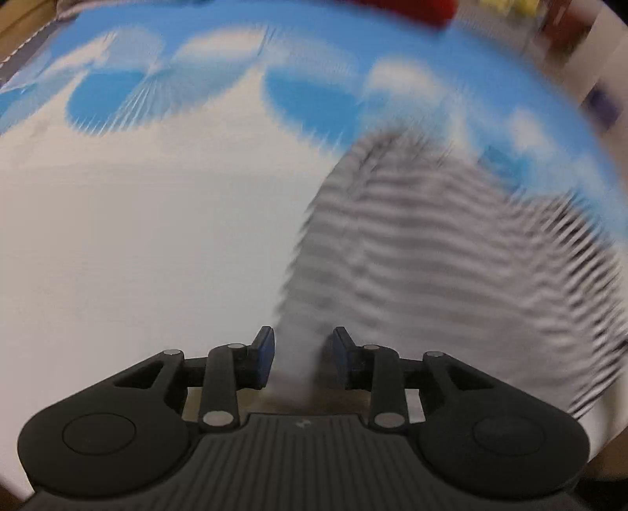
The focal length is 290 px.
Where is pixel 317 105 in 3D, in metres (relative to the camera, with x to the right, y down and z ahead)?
(0.012, -0.190, 0.312)

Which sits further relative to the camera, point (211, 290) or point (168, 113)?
point (168, 113)

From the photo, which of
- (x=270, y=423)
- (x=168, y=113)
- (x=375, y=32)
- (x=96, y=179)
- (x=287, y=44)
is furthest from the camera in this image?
(x=375, y=32)

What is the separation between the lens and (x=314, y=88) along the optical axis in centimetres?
32.5

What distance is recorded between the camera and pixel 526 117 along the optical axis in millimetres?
451

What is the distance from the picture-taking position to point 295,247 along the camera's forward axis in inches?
9.26

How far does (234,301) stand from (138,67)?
0.384 meters

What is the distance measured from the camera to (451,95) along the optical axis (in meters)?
0.393

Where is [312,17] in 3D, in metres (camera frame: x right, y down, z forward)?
(0.010, -0.507, 0.441)

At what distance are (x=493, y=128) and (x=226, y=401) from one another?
531mm

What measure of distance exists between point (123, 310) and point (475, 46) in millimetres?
1035

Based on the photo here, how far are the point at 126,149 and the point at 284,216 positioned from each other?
18.6 centimetres

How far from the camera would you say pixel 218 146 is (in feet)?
0.864

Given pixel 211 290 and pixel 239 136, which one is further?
pixel 239 136

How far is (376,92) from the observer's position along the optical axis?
13.67 inches

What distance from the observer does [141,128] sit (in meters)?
0.259

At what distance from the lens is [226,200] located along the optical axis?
0.242m
